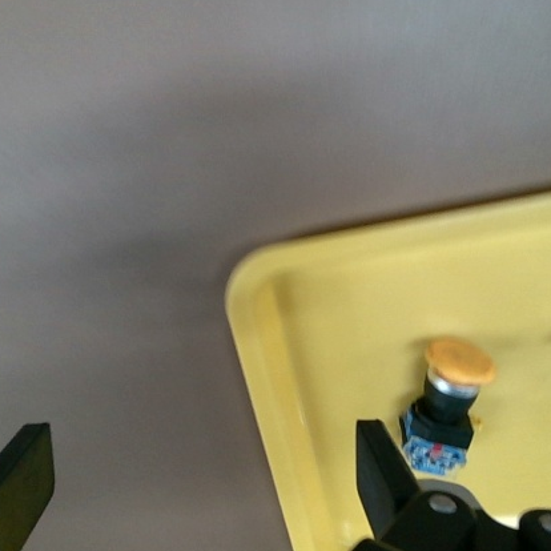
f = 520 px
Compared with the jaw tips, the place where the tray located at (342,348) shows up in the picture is higher.
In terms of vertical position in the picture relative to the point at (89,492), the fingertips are further up.
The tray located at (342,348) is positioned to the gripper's right.
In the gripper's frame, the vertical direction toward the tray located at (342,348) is down.
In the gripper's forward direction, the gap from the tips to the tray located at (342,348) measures 16.1 cm.
